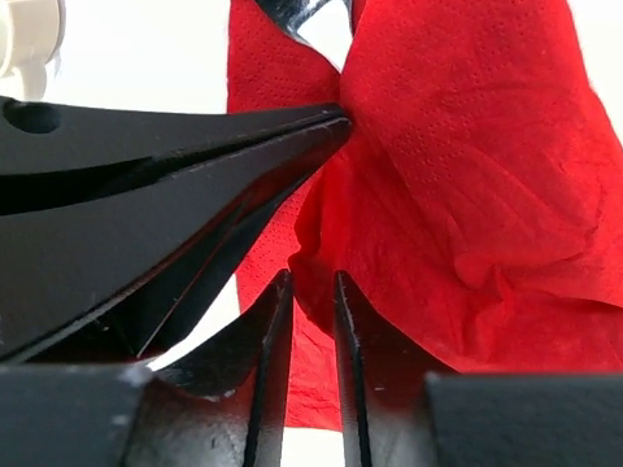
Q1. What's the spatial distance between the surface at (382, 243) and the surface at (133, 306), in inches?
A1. It comes to 2.9 inches.

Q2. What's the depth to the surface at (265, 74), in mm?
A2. It's about 147 millimetres away.

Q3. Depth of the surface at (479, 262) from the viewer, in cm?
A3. 13.7 centimetres, roughly.

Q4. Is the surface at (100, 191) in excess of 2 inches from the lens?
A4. yes

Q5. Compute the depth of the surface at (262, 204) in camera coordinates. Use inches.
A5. It's 5.3 inches away.

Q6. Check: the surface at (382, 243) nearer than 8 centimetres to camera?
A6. no

